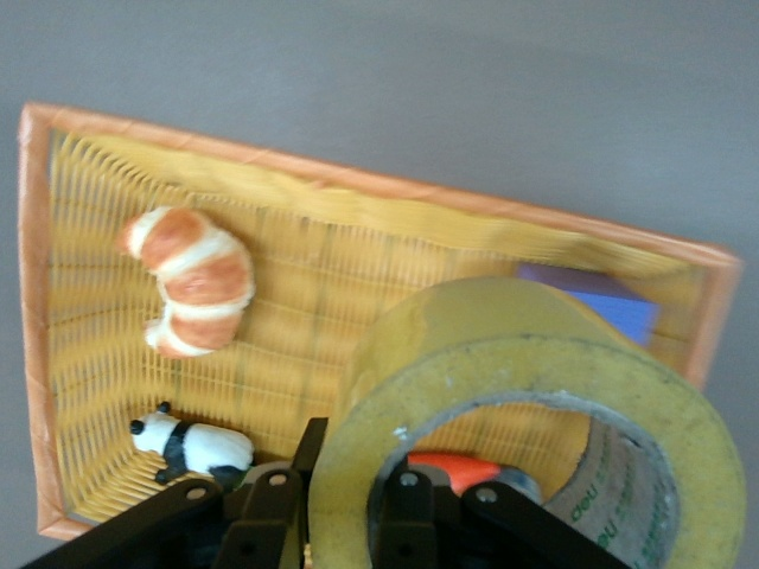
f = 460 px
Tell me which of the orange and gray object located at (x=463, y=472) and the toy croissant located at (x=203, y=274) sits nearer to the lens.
the toy croissant

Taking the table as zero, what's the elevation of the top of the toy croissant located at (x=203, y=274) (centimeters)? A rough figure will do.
5 cm

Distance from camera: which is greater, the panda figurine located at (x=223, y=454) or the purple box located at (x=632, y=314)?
the panda figurine

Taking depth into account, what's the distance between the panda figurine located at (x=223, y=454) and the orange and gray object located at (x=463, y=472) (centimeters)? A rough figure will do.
17 cm

